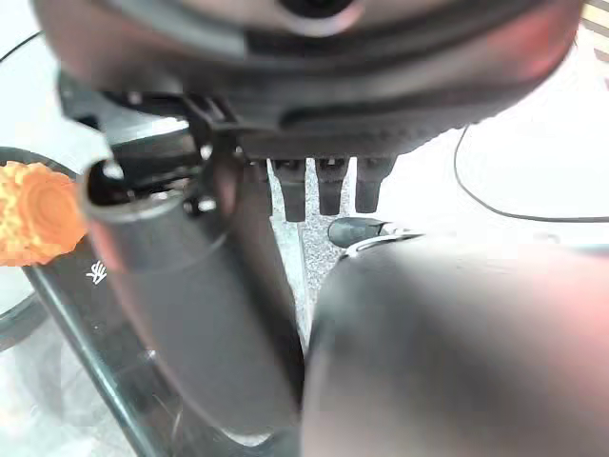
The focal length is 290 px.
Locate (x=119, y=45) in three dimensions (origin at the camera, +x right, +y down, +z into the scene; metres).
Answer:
(-0.025, -0.026, 0.038)

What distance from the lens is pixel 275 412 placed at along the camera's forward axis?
0.07 metres

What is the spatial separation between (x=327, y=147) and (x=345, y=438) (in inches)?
2.64

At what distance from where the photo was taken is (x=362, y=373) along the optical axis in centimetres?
7.2

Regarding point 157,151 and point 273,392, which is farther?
point 273,392

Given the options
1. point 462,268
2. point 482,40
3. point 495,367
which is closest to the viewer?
point 482,40

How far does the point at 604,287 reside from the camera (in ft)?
0.30

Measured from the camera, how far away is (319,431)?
66 millimetres

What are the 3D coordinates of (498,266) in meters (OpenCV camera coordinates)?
(0.076, 0.011, 0.111)

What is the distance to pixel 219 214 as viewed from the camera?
47 mm

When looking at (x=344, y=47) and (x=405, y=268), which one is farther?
(x=405, y=268)

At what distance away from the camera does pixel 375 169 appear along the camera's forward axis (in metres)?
0.12

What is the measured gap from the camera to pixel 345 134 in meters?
0.06

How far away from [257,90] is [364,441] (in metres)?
0.07

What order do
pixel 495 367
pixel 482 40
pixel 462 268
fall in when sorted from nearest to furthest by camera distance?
pixel 482 40
pixel 495 367
pixel 462 268

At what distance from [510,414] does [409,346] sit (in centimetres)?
2.4

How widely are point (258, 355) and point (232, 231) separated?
30mm

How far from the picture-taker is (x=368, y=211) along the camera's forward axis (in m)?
0.16

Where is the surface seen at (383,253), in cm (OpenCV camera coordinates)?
(3.6, 0.7, 12.7)

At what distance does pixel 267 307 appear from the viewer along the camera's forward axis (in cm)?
6.1

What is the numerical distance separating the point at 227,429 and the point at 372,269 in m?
0.07

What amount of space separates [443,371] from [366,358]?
19 millimetres

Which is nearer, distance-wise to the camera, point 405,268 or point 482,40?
point 482,40
